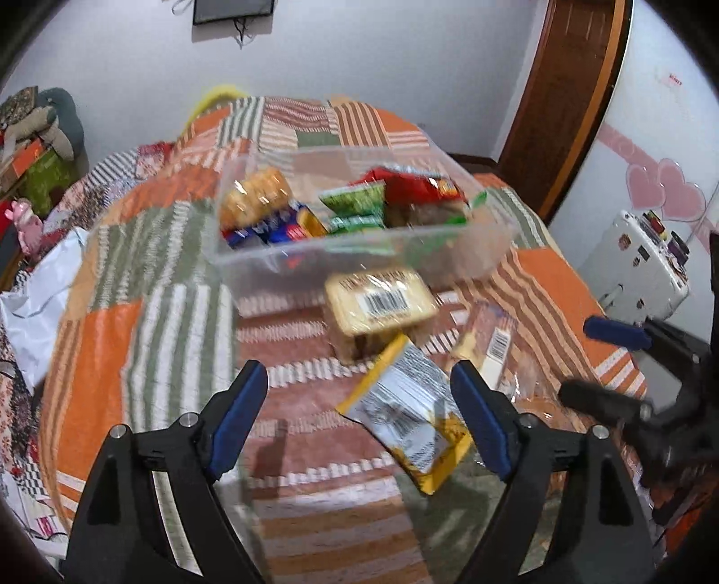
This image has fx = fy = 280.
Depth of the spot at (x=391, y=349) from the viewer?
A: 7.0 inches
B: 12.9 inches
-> A
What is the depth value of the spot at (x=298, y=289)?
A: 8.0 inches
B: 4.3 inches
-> A
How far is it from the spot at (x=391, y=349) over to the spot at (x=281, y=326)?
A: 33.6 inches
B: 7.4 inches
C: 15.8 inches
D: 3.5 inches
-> D
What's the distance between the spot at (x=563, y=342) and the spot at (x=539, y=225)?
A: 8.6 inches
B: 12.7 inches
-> A
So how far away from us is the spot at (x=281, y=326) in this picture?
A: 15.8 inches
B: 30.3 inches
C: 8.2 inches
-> C
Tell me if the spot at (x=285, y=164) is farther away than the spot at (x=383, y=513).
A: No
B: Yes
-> B
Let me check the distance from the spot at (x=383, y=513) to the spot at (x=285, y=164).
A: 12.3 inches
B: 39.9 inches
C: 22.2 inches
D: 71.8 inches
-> A
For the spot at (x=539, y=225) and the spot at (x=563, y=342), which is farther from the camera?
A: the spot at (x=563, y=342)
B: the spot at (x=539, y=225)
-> B
